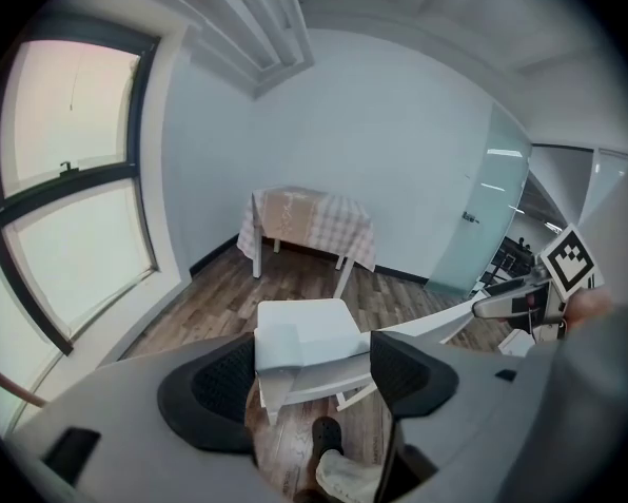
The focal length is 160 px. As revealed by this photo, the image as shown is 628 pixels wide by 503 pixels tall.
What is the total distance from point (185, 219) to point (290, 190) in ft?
2.64

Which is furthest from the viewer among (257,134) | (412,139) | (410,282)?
(410,282)

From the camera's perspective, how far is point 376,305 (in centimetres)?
135.0

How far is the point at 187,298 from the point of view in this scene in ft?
3.17

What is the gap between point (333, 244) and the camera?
104.5 centimetres

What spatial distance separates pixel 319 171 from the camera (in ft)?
4.78

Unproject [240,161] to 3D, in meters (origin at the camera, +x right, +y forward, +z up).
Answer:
(-0.725, 1.393, 0.893)

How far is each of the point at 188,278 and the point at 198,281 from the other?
94 millimetres

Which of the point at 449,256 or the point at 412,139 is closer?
the point at 412,139

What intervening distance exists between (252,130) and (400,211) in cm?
173.3

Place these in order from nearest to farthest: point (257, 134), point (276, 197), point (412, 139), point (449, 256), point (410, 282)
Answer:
point (276, 197) → point (412, 139) → point (257, 134) → point (449, 256) → point (410, 282)

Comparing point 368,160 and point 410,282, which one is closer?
point 368,160

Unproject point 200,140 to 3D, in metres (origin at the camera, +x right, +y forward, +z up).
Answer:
(-0.785, 0.847, 0.774)

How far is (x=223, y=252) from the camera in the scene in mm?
1550

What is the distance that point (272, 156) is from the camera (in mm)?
1447

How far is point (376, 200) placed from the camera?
4.917 ft

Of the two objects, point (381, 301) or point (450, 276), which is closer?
point (381, 301)

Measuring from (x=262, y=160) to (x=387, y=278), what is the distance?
6.222 ft

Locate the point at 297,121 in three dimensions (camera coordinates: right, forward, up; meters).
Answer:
(-0.157, 1.273, 1.229)

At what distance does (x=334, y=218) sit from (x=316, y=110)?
1139mm

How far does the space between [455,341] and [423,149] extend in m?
1.85

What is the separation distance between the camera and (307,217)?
0.99 metres

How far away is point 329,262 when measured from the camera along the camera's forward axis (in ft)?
6.03
